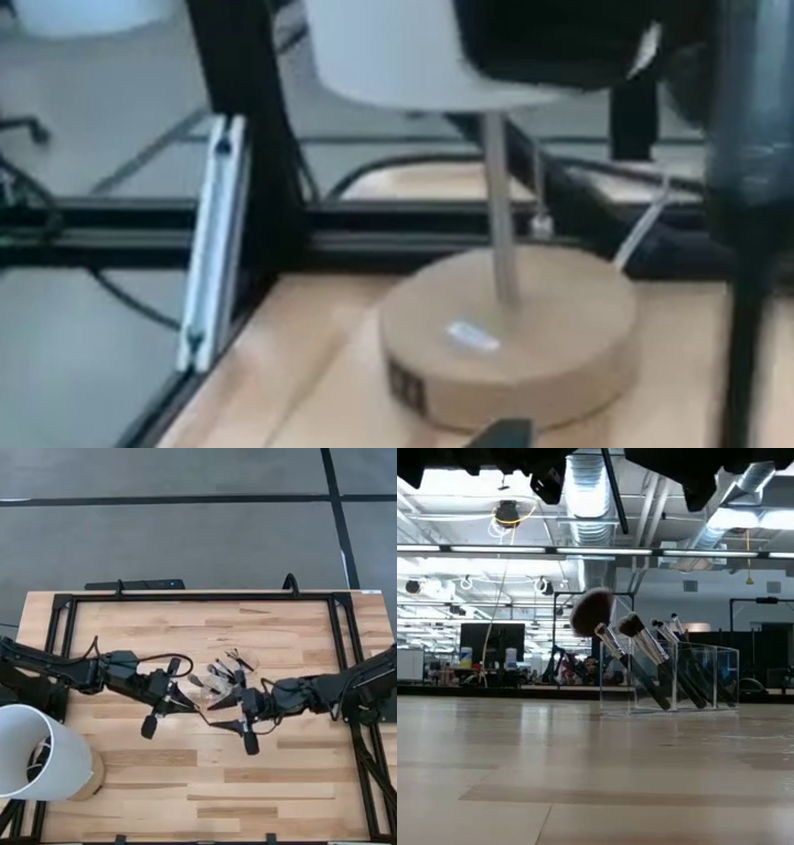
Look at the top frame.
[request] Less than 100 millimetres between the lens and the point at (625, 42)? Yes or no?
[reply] no
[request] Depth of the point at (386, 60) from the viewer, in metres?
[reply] 0.395 metres
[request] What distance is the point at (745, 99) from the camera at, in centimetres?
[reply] 11.7 centimetres
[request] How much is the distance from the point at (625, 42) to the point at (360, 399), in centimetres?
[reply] 34.4 centimetres
